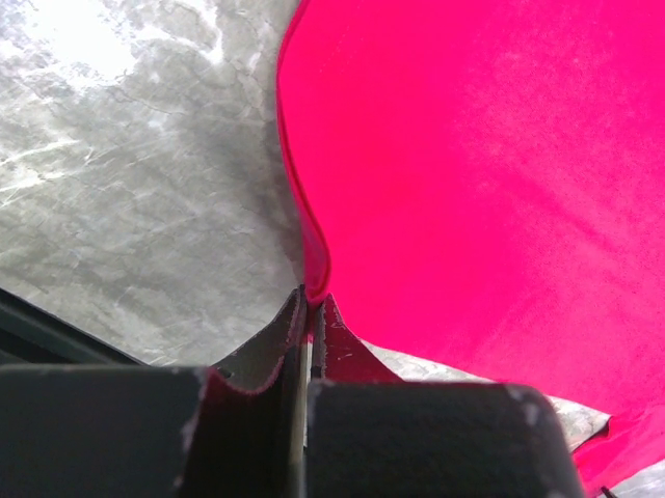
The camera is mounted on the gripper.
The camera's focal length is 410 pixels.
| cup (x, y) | Not in frame |
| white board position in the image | Not in view |
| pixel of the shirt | (468, 156) |
